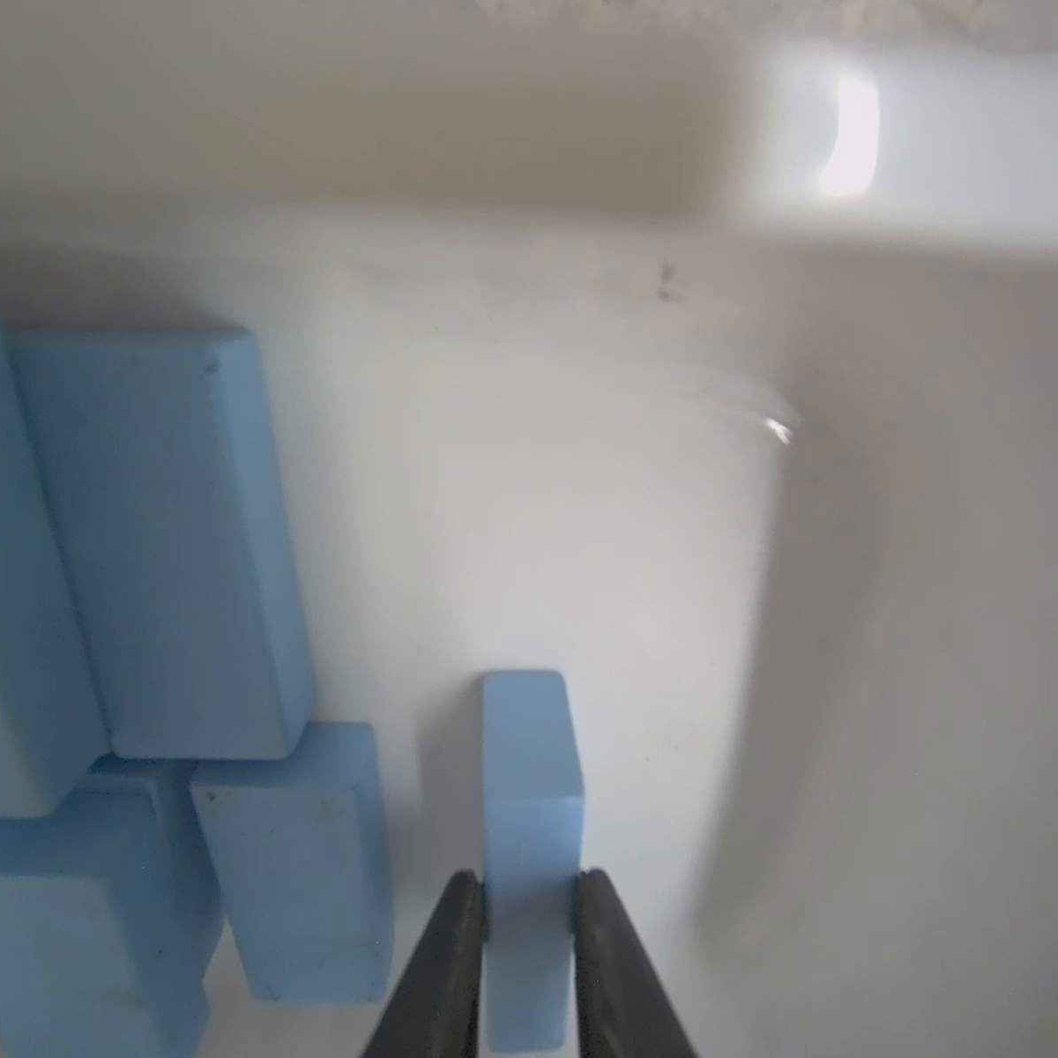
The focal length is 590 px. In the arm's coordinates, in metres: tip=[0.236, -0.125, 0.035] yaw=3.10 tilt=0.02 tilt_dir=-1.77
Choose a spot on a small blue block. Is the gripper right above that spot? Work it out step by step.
Small blue block: at (532, 765)
Going straight down, the gripper lands at: (534, 890)
Offset right in the picture ≈ 0.000 m
Offset up in the picture ≈ 0.023 m
Picture right, in the arm's axes = (cos(yaw), sin(yaw)) = (cos(3.10), sin(3.10)) = (-0.999, 0.042)
Picture up, in the arm's axes = (-sin(yaw), cos(yaw)) = (-0.042, -0.999)
Move = offset right · picture right + offset up · picture up = 0.000 · (-0.999, 0.042) + 0.023 · (-0.042, -0.999) = (-0.001, -0.023) m
New position = tip + move = (0.236, -0.125) + (-0.001, -0.023) = (0.235, -0.148) m
Length of the move = √((-0.001)² + (-0.023)²) = 0.023 m
Lined up (within 0.02 m)? 0.023 ≥ 0.02, so no
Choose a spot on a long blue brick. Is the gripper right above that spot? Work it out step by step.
Long blue brick: at (149, 409)
Going straight down, the gripper lands at: (534, 890)
Offset right in the picture ≈ -0.048 m
Offset up in the picture ≈ 0.071 m
Picture right, in the arm's axes = (cos(yaw), sin(yaw)) = (cos(3.10), sin(3.10)) = (-0.999, 0.042)
Picture up, in the arm's axes = (-sin(yaw), cos(yaw)) = (-0.042, -0.999)
Move = offset right · picture right + offset up · picture up = -0.048 · (-0.999, 0.042) + 0.071 · (-0.042, -0.999) = (0.045, -0.073) m
New position = tip + move = (0.236, -0.125) + (0.045, -0.073) = (0.281, -0.198) m
Length of the move = √(0.045² + (-0.073)²) = 0.086 m
Lined up (within 0.02 m)? 0.086 ≥ 0.02, so no
